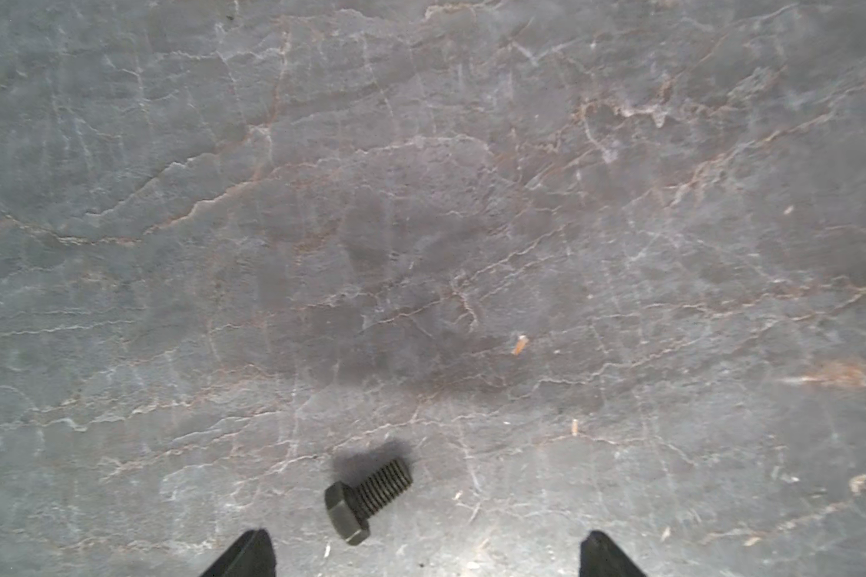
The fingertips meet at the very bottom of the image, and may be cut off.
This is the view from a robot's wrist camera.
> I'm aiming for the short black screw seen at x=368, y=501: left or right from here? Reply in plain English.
Compared with the jaws, the short black screw seen at x=368, y=501 is off to the left.
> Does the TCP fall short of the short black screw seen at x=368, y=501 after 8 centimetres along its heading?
no
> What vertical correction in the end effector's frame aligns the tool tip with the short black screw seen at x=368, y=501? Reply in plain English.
The up/down move of the end effector in its own frame that lines it up with the short black screw seen at x=368, y=501 is 4.0 centimetres down.
